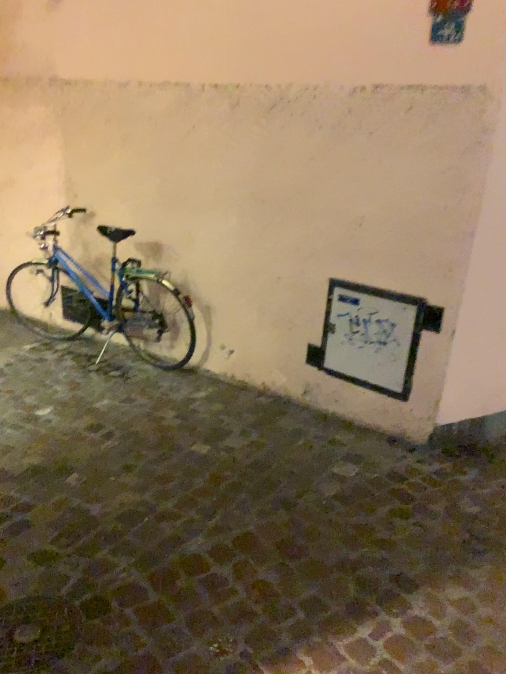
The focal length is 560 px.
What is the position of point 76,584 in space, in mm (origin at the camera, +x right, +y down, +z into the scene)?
(-550, 800, 1760)

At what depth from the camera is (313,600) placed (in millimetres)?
1760

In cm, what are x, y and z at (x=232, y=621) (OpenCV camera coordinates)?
(-6, 86, 166)

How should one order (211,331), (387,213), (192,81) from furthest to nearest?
(211,331)
(192,81)
(387,213)

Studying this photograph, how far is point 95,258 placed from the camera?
13.3ft

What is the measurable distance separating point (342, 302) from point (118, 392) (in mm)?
1418

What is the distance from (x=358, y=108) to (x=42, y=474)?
222 cm

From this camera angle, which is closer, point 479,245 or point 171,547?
point 171,547

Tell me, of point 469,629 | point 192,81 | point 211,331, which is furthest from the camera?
point 211,331

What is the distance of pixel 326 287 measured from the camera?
9.90 ft

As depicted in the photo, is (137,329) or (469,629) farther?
(137,329)

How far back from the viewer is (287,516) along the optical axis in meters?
2.17

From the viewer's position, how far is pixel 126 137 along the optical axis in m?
3.78

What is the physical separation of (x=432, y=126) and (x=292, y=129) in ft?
2.49

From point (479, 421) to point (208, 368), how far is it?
1688 mm

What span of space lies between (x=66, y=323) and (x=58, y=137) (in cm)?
146

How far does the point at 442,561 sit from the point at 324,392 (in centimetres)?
128

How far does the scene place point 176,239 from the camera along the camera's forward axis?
368 cm

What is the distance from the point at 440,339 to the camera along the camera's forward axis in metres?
2.67

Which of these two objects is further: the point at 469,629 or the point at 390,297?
the point at 390,297

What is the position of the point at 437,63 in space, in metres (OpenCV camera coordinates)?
(0.80, -1.15, 2.43)

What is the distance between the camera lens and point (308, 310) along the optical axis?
313 centimetres

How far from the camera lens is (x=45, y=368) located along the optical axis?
3672 millimetres
